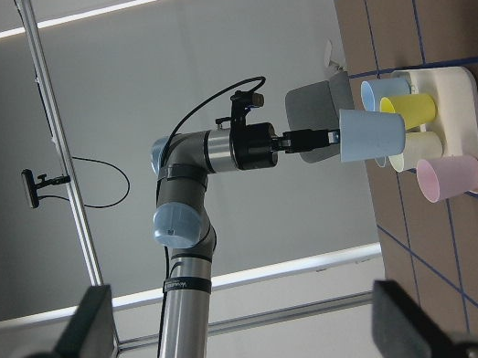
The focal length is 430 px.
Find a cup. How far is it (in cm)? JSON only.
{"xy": [372, 134], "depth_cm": 64.6}
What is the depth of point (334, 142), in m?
0.665
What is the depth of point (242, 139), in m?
0.705
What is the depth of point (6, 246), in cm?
260.2
